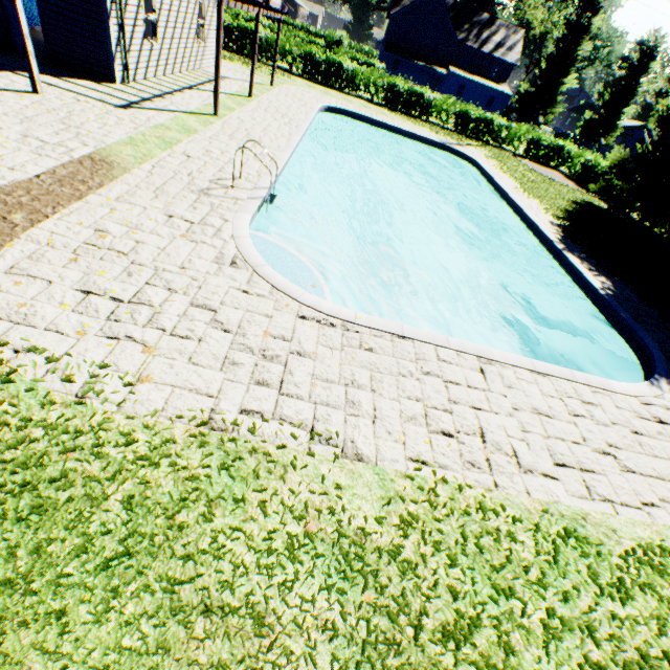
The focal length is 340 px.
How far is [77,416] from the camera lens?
10.6 feet

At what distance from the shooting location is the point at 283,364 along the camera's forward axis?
441 cm

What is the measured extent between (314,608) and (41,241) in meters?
5.78

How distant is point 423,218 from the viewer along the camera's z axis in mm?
18250

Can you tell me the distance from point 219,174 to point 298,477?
764 cm

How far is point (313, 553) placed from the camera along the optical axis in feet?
9.70

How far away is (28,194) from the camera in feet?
18.1

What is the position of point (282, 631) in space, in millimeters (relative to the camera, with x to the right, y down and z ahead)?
(-399, 2239, 2527)

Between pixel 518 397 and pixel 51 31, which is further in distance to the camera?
pixel 51 31

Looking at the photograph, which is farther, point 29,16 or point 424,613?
point 29,16

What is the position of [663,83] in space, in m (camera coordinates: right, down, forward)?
(72.37, -55.52, 73.88)

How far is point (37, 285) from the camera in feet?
13.8

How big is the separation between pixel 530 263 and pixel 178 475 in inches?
555

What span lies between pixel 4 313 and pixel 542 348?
12589mm

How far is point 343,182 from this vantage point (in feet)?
62.8

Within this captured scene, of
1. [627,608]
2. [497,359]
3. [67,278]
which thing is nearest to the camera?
[627,608]

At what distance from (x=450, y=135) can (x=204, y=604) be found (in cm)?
2894

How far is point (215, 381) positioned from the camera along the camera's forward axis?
12.9ft

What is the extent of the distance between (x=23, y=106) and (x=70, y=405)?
29.4 feet

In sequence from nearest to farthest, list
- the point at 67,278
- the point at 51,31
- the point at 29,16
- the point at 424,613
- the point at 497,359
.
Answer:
the point at 424,613 < the point at 67,278 < the point at 497,359 < the point at 51,31 < the point at 29,16

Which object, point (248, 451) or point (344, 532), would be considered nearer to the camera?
point (344, 532)

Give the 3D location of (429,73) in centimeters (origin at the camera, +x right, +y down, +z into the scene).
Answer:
(1508, -4157, 5331)

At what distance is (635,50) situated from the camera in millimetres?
69812
